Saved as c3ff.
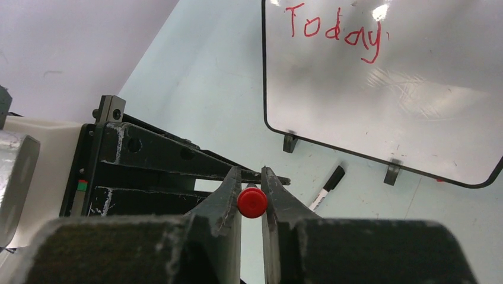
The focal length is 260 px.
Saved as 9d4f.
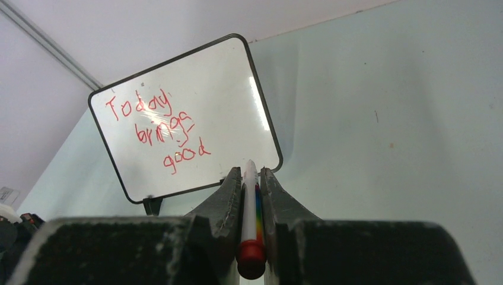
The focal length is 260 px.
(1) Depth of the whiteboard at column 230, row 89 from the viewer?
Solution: The picture puts the whiteboard at column 230, row 89 at a depth of 373 millimeters.
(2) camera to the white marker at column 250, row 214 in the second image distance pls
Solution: The white marker at column 250, row 214 in the second image has a depth from the camera of 94 millimeters.
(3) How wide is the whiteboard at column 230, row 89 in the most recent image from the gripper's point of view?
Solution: The estimated width of the whiteboard at column 230, row 89 in the most recent image is 207 millimeters.
